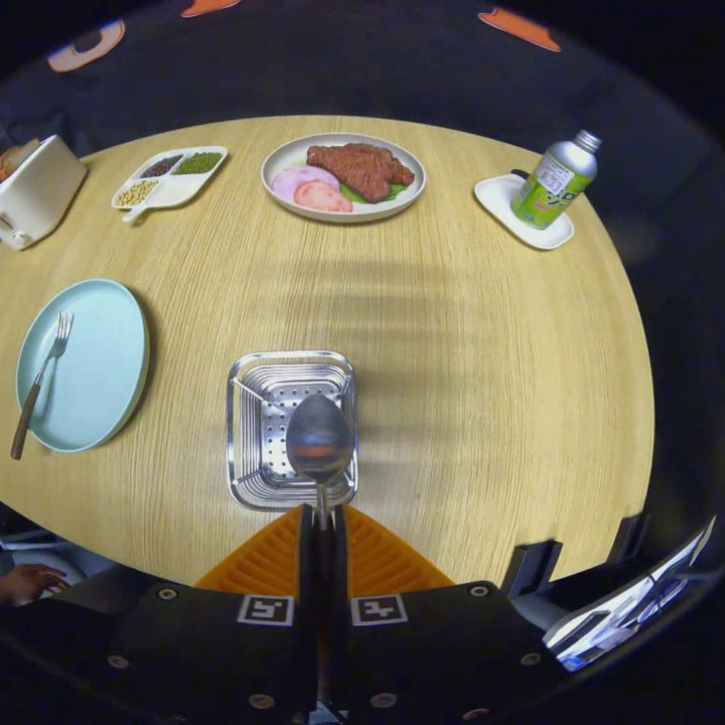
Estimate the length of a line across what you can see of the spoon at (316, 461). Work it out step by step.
Actual span ~ 2.8 cm
Edges: (287, 455), (345, 467)
Span in pixels = sqrt((345 - 287)**2 + (467 - 455)**2) = 59 px
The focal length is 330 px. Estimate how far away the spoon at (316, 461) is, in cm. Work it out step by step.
Distance = focal length * actual span / span in pixels = 330 * 2.8 / 59 = 15.7 cm
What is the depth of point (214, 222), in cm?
34.8
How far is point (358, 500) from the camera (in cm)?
27.0
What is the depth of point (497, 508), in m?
0.26
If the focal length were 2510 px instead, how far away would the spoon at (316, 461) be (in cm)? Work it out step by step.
Distance = focal length * actual span / span in pixels = 2510 * 2.8 / 59 = 119.1 cm
